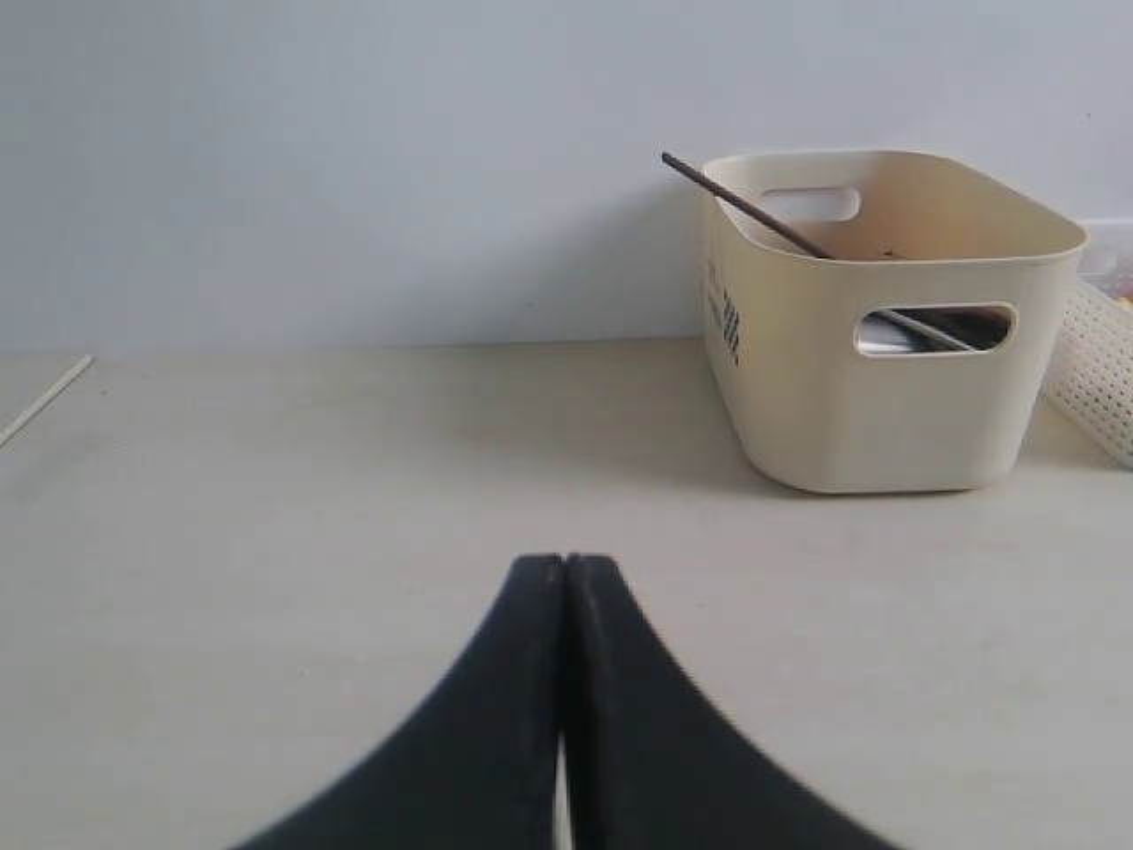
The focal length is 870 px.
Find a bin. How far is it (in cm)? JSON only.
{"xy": [877, 379], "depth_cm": 46.0}
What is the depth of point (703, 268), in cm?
67.5
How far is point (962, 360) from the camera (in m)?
0.46
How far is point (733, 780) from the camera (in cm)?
6.8
